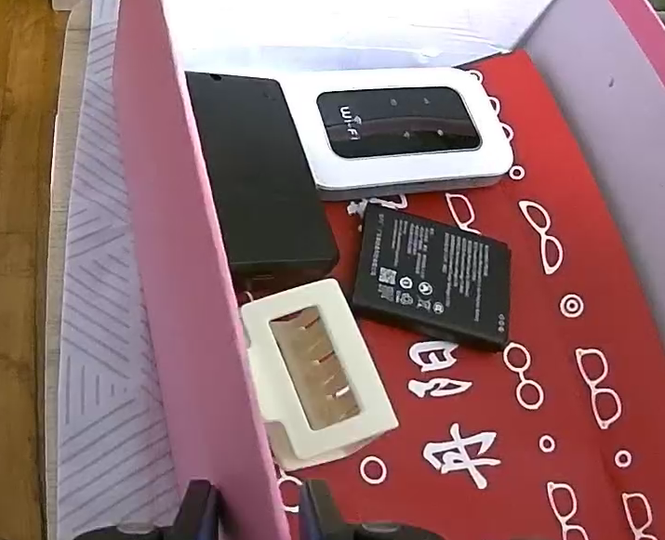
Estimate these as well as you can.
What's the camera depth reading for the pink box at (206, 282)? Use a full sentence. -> Looking through the camera, the pink box at (206, 282) is about 14.7 centimeters away.
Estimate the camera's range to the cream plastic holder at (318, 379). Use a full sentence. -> In camera coordinates, the cream plastic holder at (318, 379) has a depth of 21.9 centimeters.
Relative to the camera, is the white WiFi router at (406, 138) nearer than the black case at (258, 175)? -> No.
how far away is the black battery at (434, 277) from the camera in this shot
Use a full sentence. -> The range from the camera to the black battery at (434, 277) is 26.3 centimeters.
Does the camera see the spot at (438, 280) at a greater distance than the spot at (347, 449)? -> Yes.
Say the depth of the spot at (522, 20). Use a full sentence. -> The estimated depth of the spot at (522, 20) from the camera is 31.9 centimeters.
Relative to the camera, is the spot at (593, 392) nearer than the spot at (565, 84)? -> Yes.
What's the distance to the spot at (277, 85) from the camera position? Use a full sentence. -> From the lens, the spot at (277, 85) is about 27.8 centimeters away.
